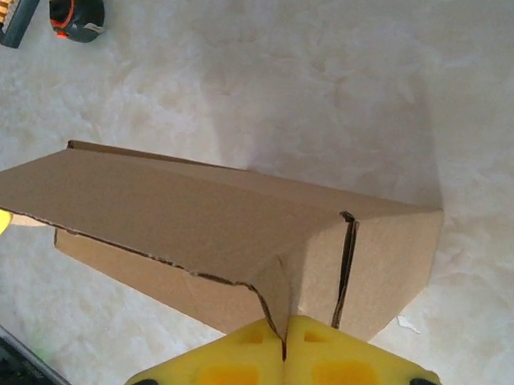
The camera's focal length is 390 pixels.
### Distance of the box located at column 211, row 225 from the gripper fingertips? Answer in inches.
1.3 in.

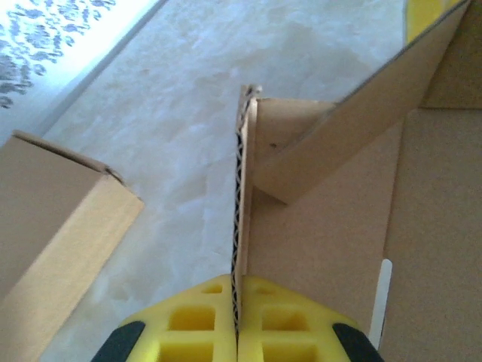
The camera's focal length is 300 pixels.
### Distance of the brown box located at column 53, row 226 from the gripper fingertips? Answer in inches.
6.4 in.

